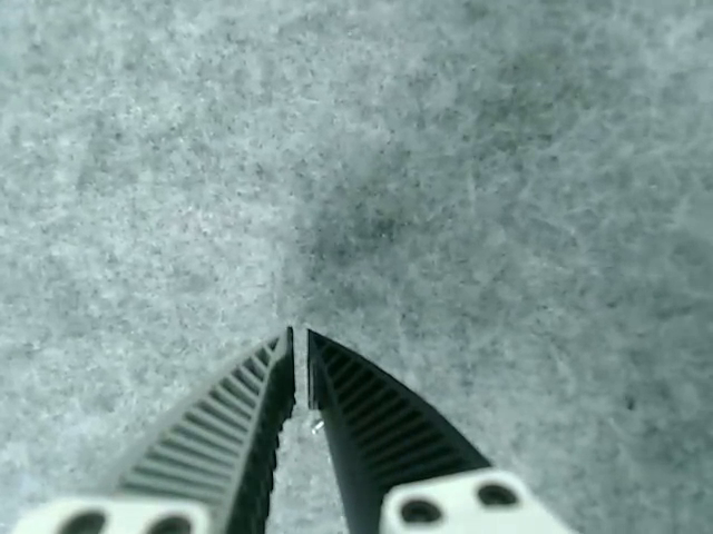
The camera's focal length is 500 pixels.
> quick q: the point at (513,180) under 30 cm from the cam?
A) No
B) Yes
B
> how far away is the point at (608,431) from the camera in this shot
A) 13.8 cm
B) 19.8 cm
A
> Need depth of the point at (253,228) from the camera.
A) 3.7 cm
B) 13.1 cm
C) 6.9 cm
B
> Need depth of the point at (673,251) from the camera.
A) 5.2 cm
B) 19.6 cm
C) 8.0 cm
D) 12.5 cm
D
> Tell me if the point at (70,282) is nearer to the camera than 20 cm.
A) No
B) Yes
B
